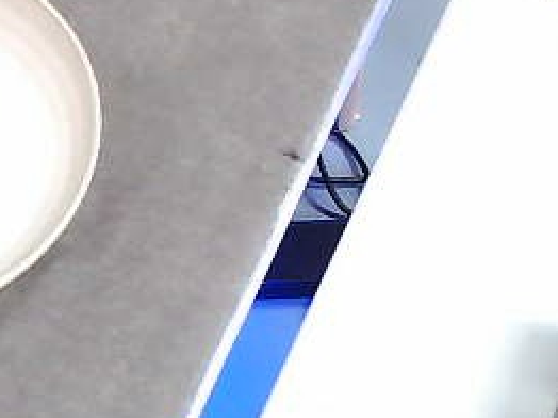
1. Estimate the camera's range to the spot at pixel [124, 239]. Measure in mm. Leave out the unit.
449
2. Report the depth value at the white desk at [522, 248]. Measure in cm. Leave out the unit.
48.4
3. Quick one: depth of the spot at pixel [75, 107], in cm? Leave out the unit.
46.3
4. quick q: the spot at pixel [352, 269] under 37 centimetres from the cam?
no
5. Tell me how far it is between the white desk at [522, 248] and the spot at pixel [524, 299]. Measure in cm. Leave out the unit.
2.8
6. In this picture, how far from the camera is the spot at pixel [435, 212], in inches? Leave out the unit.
19.2
